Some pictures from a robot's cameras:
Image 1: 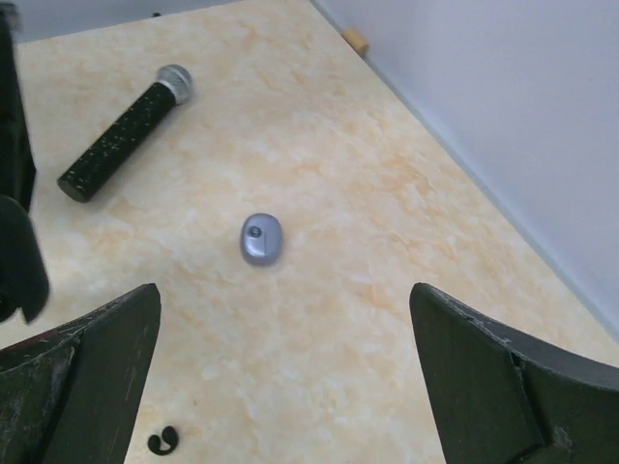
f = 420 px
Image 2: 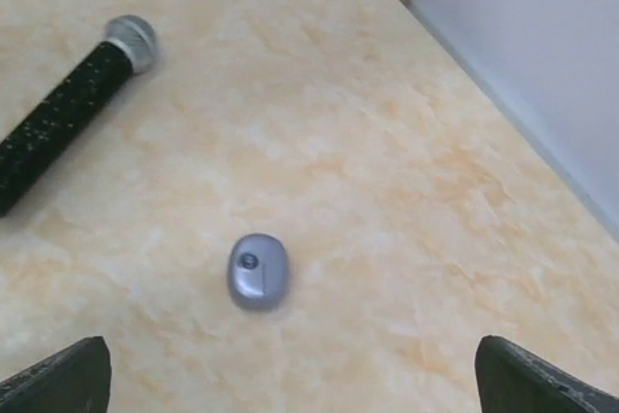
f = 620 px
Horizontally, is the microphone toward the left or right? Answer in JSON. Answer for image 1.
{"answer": "left"}
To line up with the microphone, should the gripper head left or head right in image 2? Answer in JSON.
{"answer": "left"}
